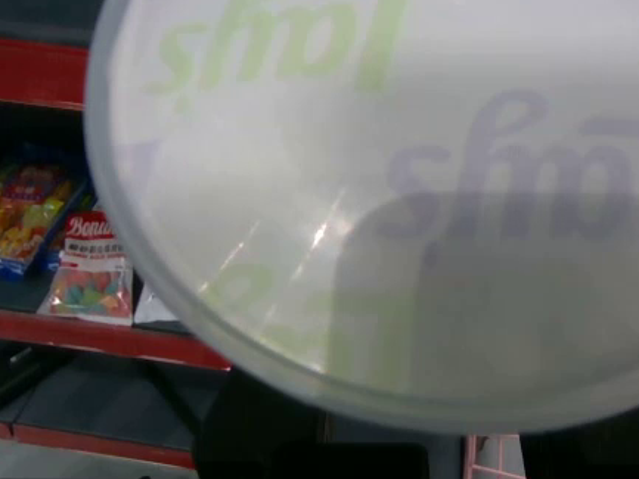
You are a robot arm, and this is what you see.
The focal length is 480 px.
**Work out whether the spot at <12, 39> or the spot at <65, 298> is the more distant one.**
Looking at the spot at <12, 39> and the spot at <65, 298>, the one further back is the spot at <65, 298>.

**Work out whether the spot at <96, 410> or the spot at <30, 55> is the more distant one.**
Looking at the spot at <96, 410> and the spot at <30, 55>, the one further back is the spot at <96, 410>.

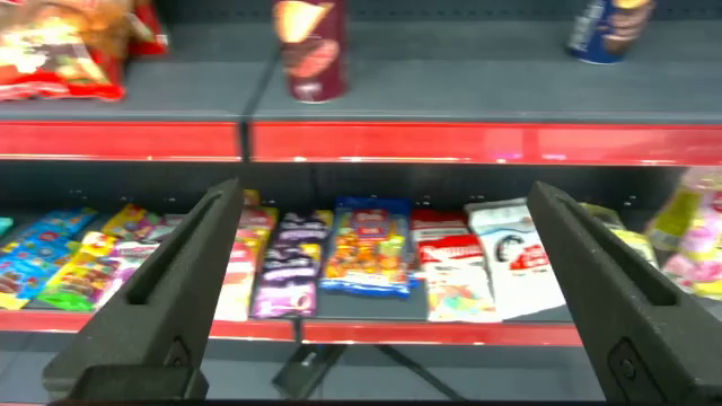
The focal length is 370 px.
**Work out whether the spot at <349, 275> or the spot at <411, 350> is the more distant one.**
Looking at the spot at <349, 275> and the spot at <411, 350>, the one further back is the spot at <411, 350>.

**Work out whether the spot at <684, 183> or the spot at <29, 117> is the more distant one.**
Looking at the spot at <684, 183> and the spot at <29, 117>, the one further back is the spot at <684, 183>.

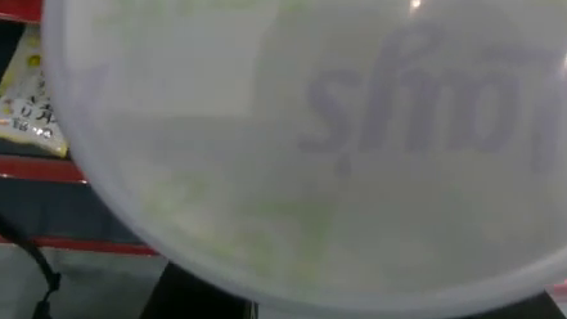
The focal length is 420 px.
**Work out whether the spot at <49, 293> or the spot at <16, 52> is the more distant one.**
Looking at the spot at <49, 293> and the spot at <16, 52>, the one further back is the spot at <49, 293>.

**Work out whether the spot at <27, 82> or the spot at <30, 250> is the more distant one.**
Looking at the spot at <27, 82> and the spot at <30, 250>, the one further back is the spot at <30, 250>.

